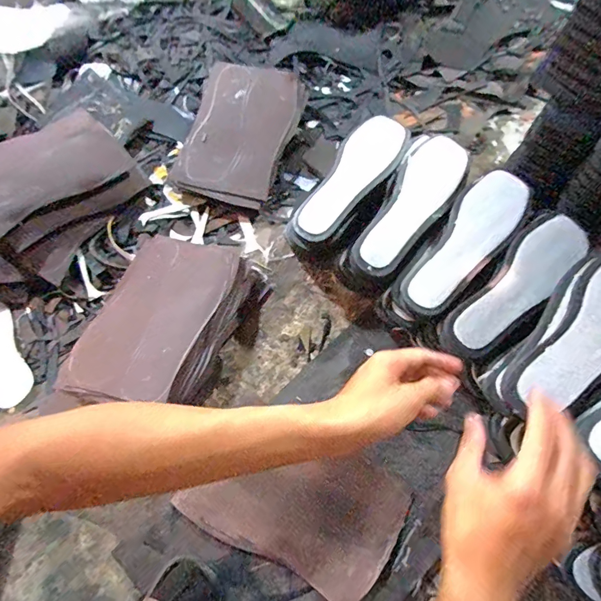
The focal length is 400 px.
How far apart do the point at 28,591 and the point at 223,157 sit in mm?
697

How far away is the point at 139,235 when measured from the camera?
74.3cm

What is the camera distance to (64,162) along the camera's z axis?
2.328 ft

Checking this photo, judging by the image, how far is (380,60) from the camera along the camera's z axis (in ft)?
2.772

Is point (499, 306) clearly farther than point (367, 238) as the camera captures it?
No

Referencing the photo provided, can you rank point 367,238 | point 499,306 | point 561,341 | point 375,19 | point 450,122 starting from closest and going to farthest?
point 561,341, point 499,306, point 367,238, point 450,122, point 375,19

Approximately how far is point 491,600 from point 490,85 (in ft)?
2.795

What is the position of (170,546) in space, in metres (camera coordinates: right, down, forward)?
(-0.163, 0.309, 0.499)

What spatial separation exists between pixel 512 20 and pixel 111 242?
3.063 ft

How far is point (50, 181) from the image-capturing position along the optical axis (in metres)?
0.689

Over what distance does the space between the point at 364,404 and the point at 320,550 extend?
29.0 centimetres

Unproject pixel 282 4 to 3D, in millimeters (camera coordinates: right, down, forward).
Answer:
(-38, -633, 849)

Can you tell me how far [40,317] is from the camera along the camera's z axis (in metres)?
0.681

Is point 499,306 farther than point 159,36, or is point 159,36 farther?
point 159,36

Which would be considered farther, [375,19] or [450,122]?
[375,19]

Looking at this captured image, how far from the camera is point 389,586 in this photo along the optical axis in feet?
1.591

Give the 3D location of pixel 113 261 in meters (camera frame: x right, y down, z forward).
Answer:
(-0.342, -0.070, 0.724)

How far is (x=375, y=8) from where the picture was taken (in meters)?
0.839

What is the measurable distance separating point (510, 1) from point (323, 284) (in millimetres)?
761

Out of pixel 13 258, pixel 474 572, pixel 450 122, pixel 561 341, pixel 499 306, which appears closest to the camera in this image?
pixel 474 572

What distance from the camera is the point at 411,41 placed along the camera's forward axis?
83.8 centimetres

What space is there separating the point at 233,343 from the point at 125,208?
34.9 cm

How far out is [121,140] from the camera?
77.9 cm
